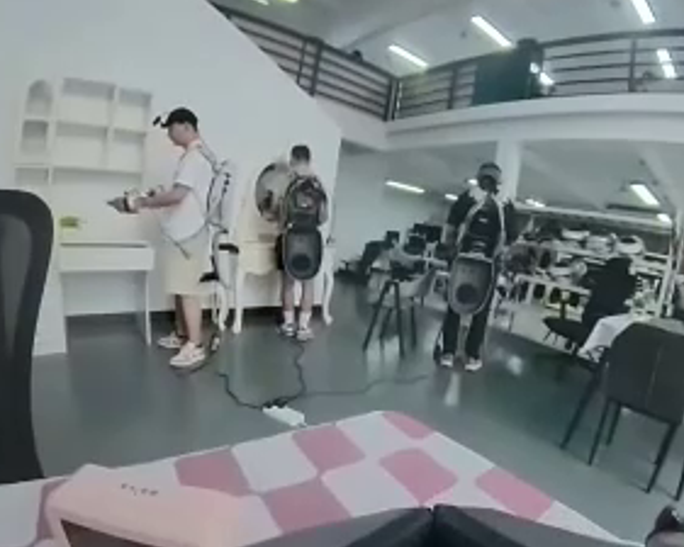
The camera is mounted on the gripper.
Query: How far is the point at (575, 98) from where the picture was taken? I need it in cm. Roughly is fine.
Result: Roughly 348 cm.
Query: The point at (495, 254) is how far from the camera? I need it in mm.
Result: I'd estimate 2727 mm.
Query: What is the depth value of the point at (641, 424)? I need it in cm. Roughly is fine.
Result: It's roughly 201 cm from the lens.
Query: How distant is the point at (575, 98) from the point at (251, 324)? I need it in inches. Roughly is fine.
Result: They're about 169 in apart.
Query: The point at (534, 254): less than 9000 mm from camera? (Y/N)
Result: Y.
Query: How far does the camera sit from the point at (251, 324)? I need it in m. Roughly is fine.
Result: 3.78 m.
